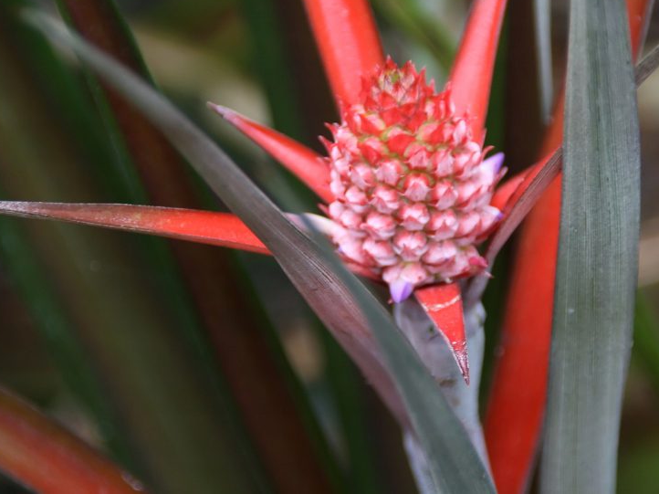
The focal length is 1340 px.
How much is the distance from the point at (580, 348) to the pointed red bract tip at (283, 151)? My estimate is 11.4cm.
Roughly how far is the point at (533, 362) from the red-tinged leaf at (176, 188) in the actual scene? It comes to 15.7cm.
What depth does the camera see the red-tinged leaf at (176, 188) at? 52.6cm or so.
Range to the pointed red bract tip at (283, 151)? Maybe 43.3cm.
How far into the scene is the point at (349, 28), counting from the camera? Roughly 45.2cm from the viewpoint.
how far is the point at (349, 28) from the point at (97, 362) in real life Around 20.2cm.
